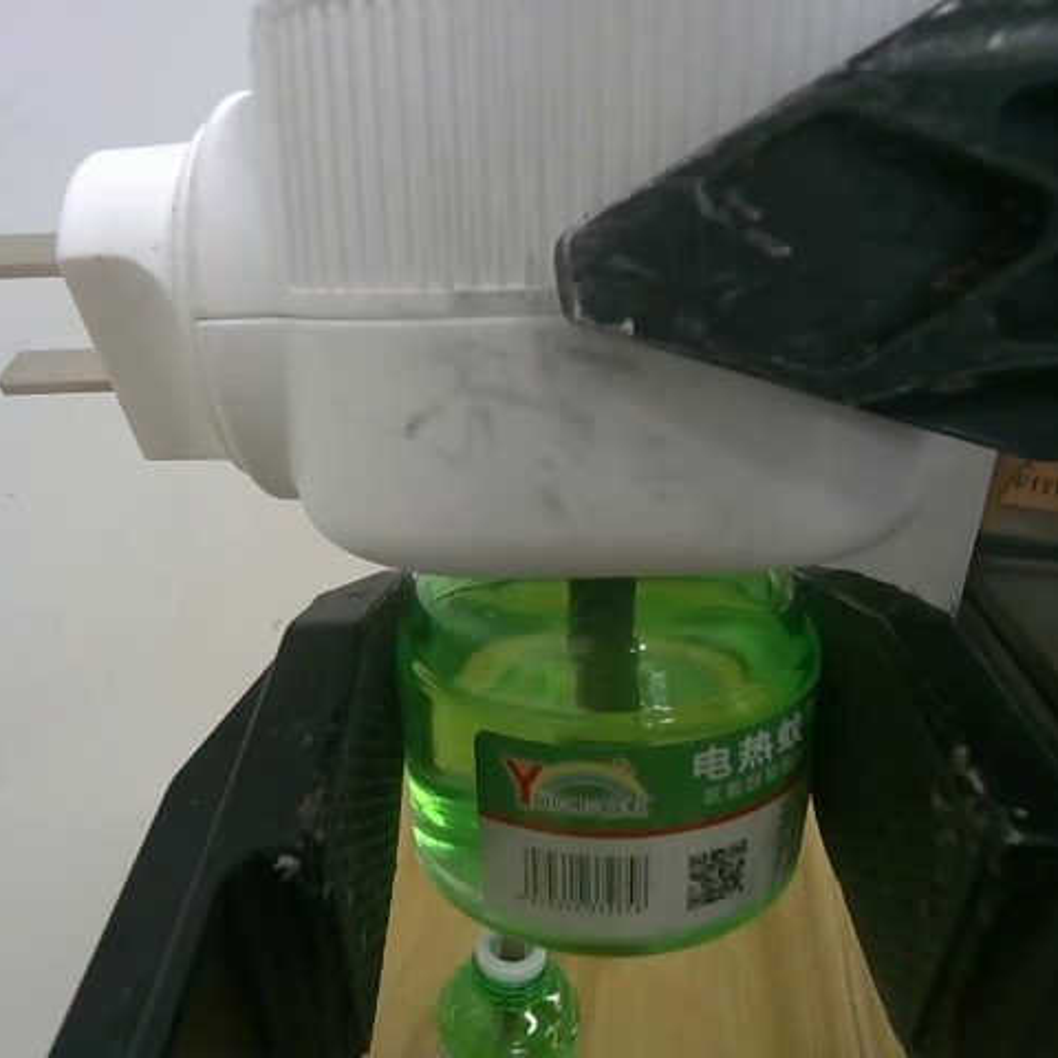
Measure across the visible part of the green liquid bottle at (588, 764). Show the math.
Real size ≈ 3.6 cm
Opposite edges: (407, 765), (808, 763)
Apparent size = √((808 − 407)² + (765 − 763)²) = 401 px
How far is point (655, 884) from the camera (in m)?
0.073
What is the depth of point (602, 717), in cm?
6.9
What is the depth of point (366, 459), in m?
0.061
